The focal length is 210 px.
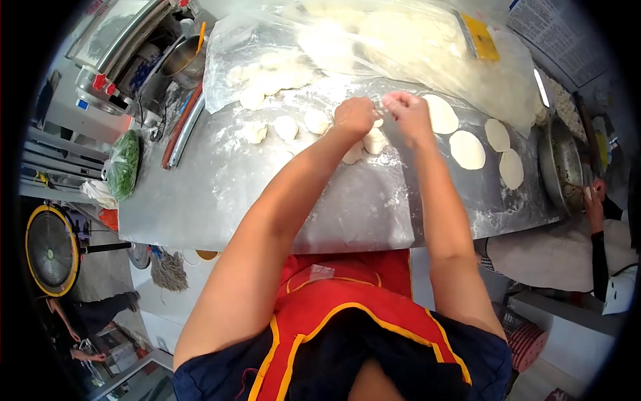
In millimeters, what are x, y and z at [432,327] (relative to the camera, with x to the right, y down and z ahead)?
(121, 151, 195)

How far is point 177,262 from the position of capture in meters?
1.141

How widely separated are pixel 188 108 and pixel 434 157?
597 millimetres

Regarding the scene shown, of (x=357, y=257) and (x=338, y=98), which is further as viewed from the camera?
(x=357, y=257)

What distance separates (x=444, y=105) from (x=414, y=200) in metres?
0.291

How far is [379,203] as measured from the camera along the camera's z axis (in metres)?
0.430

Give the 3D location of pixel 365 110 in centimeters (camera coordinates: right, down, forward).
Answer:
(5.7, -16.6, 33.8)

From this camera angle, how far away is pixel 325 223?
0.427 meters

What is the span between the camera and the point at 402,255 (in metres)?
0.532

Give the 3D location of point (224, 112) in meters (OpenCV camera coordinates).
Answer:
(-0.280, -0.232, 0.433)

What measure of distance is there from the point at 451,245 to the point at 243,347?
32.0cm

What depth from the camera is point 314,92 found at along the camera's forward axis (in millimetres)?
445

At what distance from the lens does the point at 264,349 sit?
5.86 inches

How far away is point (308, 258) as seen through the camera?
0.519 metres

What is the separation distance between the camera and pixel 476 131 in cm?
45.1

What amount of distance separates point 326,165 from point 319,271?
0.216 meters

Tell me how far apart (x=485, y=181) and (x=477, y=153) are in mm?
77

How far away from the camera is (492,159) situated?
448 millimetres

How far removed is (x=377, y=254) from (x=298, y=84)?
483 mm
